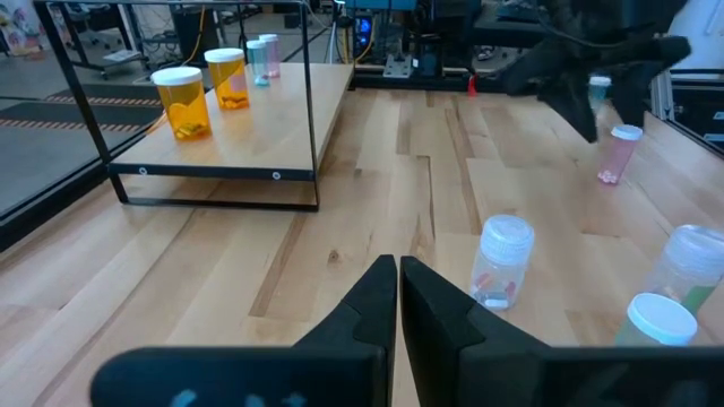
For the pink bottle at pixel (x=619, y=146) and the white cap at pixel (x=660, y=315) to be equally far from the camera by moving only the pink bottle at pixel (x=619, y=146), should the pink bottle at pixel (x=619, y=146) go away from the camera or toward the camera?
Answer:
toward the camera
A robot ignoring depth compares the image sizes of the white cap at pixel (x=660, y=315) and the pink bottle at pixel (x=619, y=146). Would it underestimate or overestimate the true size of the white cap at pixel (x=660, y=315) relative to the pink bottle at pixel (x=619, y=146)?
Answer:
overestimate
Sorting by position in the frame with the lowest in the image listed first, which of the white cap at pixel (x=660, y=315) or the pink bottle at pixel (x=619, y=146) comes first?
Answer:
the white cap
